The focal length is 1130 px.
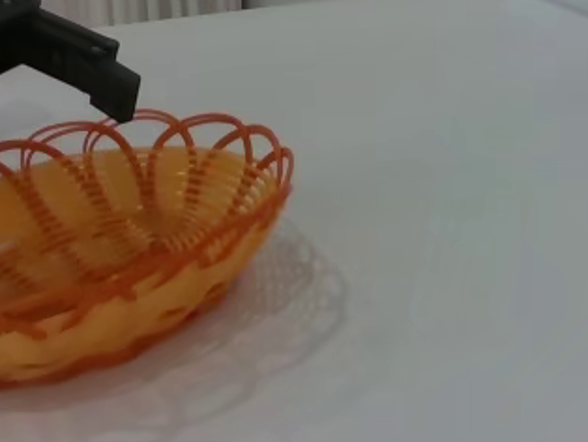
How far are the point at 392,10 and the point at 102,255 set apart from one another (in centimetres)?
42.4

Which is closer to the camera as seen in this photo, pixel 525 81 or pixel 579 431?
pixel 579 431

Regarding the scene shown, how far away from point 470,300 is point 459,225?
6.4 centimetres

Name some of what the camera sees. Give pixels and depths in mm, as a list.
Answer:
- basket (109,235): 466 mm

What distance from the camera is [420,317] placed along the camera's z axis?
41.0 centimetres

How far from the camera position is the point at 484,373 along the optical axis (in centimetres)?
37.6

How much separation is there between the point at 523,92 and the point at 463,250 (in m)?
0.207

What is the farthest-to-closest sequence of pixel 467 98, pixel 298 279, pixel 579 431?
pixel 467 98, pixel 298 279, pixel 579 431

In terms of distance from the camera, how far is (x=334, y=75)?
2.214 feet

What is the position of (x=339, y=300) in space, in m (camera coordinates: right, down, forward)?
(0.017, 0.029, 0.421)

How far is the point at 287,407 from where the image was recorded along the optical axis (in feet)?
1.181

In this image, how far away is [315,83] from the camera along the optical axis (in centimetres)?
66.0

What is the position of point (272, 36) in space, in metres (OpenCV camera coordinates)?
(-0.014, -0.124, 0.758)

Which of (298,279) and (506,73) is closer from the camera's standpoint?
(298,279)

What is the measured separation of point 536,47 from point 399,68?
0.321ft

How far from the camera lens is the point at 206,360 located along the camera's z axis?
38.6 centimetres

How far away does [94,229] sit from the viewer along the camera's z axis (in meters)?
0.468

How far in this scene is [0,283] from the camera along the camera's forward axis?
0.433m
